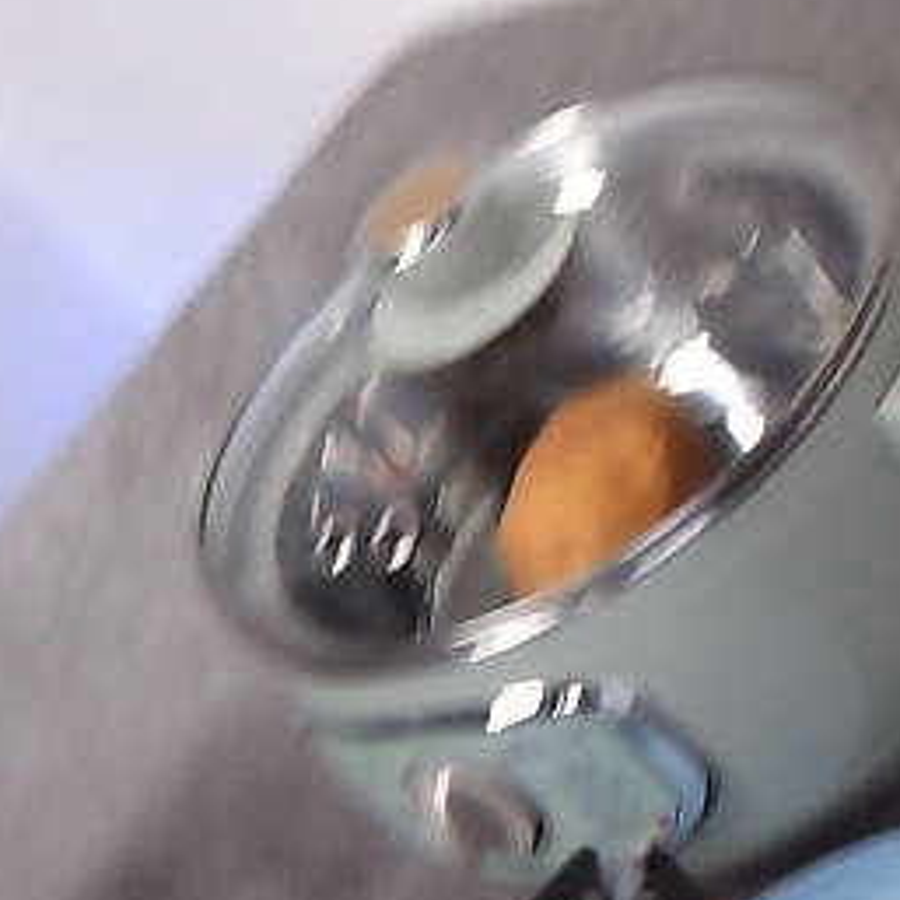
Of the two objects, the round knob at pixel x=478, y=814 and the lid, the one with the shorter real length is the round knob.
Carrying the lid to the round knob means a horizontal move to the left in the frame.
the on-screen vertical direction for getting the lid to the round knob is down
